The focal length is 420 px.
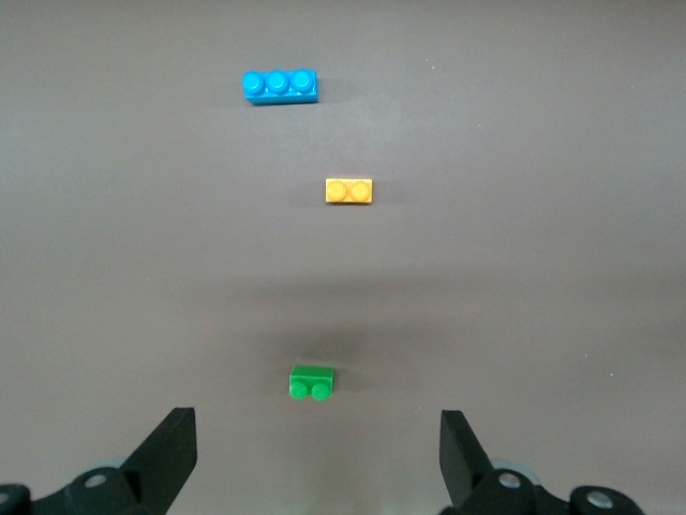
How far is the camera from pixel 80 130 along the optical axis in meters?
0.59

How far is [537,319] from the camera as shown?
24.55 inches

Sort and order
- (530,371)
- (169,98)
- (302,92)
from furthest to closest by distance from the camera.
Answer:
(530,371), (169,98), (302,92)

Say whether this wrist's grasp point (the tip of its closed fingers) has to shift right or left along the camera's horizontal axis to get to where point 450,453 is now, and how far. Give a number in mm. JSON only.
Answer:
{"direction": "right", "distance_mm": 44}

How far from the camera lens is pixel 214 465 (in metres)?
0.68

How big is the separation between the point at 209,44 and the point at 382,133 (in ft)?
0.87

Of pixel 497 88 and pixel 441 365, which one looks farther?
pixel 441 365

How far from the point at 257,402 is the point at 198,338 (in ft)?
0.45

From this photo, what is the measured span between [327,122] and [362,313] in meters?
0.28

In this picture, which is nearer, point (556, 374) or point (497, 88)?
point (497, 88)

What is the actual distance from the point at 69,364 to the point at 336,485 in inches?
18.49

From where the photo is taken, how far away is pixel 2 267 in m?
0.62

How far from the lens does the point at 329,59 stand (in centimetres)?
56.4

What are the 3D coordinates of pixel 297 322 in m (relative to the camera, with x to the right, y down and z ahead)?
(-0.074, 0.091, 0.632)

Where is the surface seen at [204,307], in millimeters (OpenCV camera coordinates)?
(-216, 69, 630)

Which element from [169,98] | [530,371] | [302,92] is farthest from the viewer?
[530,371]

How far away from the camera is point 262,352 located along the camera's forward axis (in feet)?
2.10

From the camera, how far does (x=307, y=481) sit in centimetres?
68.0

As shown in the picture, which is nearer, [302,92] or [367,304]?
[302,92]

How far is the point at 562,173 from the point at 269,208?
1.380 ft

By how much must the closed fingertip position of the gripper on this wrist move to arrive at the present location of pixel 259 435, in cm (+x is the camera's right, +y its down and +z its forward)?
(-12.9, 21.6, 50.2)

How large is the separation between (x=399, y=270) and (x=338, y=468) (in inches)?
13.43

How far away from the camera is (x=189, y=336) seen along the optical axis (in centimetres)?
63.8

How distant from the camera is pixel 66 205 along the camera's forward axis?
0.61m

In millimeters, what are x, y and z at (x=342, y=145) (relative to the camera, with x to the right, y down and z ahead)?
(-5, -164, 585)

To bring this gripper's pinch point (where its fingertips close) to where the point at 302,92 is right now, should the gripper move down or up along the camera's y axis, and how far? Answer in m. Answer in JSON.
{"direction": "up", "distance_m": 0.281}

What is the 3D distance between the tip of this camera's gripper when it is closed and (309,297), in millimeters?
462
